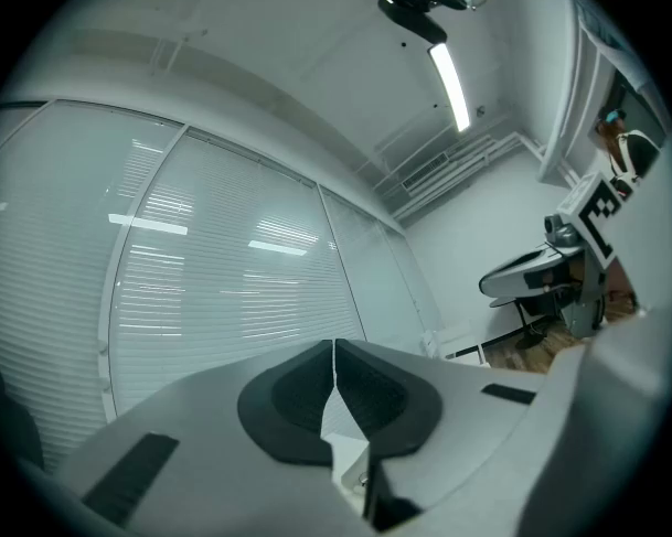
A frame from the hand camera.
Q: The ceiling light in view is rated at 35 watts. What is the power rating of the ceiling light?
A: 35 watts
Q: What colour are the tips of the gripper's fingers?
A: Black
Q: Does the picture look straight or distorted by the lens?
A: Distorted, with a strong fisheye curve
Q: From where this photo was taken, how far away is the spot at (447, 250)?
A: Approximately 261.2 centimeters.
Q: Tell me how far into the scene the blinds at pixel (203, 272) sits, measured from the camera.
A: Looks like 51.1 centimeters.
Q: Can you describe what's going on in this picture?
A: A wide fisheye view looks out over a pale gripper with dark fingertips in an indoor room. Tall glass panels with horizontal blinds line the left side, and pipes run near the ceiling. On the right there is some equipment, a black-and-white square marker and a person partly in view.
